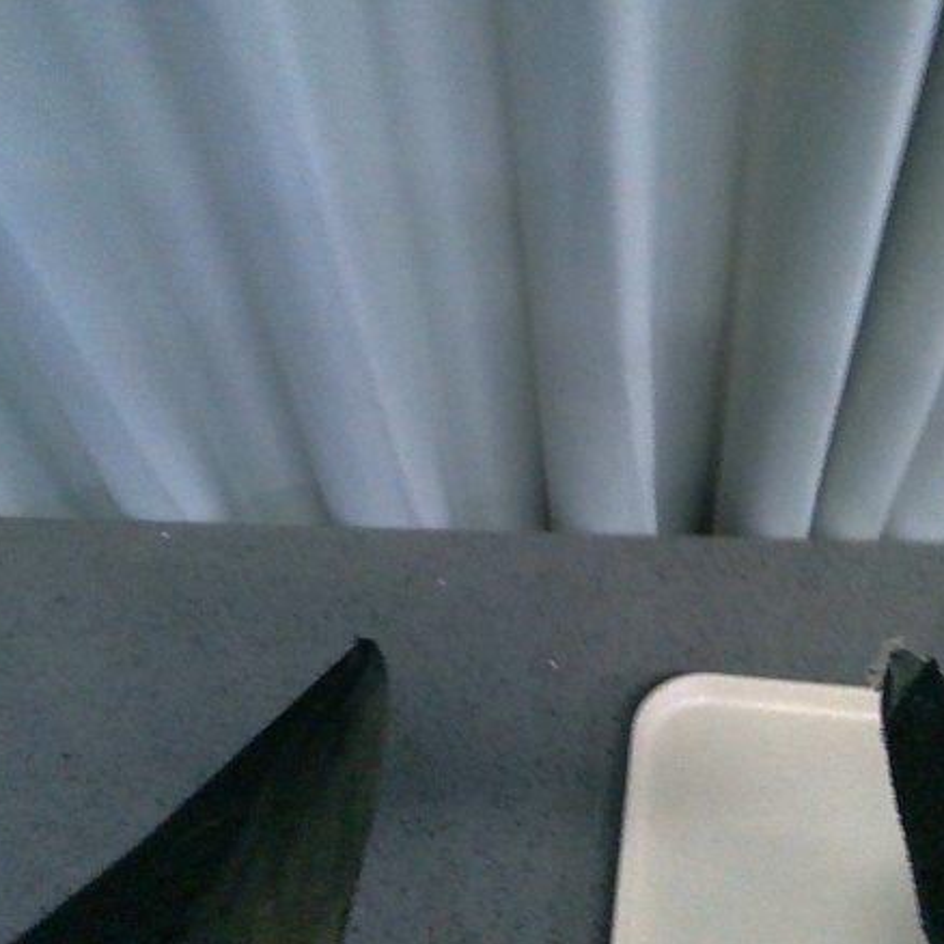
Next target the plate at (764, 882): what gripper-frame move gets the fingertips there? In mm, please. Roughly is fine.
72 mm right, 221 mm down and 129 mm forward
